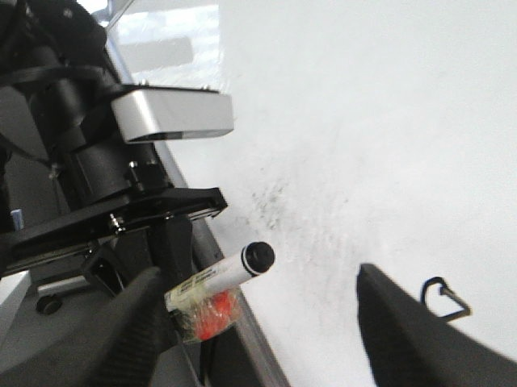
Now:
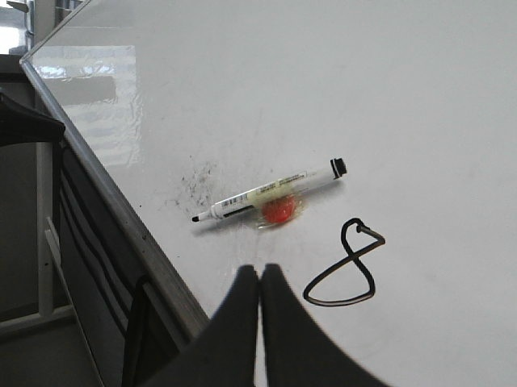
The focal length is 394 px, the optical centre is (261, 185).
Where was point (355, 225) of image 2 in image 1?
[438, 286]
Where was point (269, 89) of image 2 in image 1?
[346, 98]
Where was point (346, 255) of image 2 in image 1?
hidden
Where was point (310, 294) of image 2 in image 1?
hidden
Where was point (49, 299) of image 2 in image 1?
hidden
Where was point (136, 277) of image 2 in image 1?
hidden
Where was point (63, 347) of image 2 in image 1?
hidden
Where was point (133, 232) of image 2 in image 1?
[206, 247]
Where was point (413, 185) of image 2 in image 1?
[513, 251]
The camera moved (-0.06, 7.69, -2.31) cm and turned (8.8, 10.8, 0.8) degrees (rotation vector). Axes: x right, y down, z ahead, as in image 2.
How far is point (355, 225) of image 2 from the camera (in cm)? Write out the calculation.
Same point in image 1: (438, 286)
Lens distortion: small
Without the rotation = (438, 286) rotated by (-8.8, -10.8, -0.8) degrees = (363, 343)
Shift in y = 343 - 225 = 118 px
Pixels from centre = 343 - 185 = 158 px
Depth = (focal length · move down - pixels from centre · move ahead) / shift = (394 · 7.69 - 158 · (-2.31)) / 118 = (3029.86 - (-364.98)) / 118 = 3394.84 / 118 = 28.8 cm
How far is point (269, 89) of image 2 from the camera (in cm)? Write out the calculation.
Same point in image 1: (346, 98)
Lens distortion: small
Without the rotation = (346, 98) rotated by (-8.8, -10.8, -0.8) degrees = (269, 161)
Shift in y = 161 - 89 = 72 px
Pixels from centre = 161 - 185 = -24 px
Depth = (focal length · move down - pixels from centre · move ahead) / shift = (394 · 7.69 - (-24) · (-2.31)) / 72 = (3029.86 - 55.44) / 72 = 2974.42 / 72 = 41.3 cm
